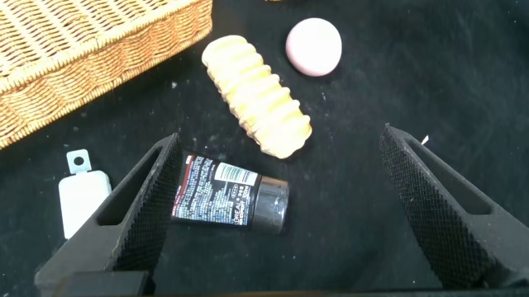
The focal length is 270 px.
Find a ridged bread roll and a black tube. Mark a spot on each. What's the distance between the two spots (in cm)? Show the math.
Ridged bread roll: pixel (274, 123), depth ≈ 26.3 cm
Black tube: pixel (226, 195), depth ≈ 22.7 cm
Gap in the image plane ≈ 7.7 cm
Depth gap = 26.3 − 22.7 = 3.6 cm
Total distance = √(gap in the image plane² + depth gap²) = √(7.7² + 3.6²) = 8.5 cm
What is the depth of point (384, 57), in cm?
37.8
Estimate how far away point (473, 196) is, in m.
0.08
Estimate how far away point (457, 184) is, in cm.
8.4
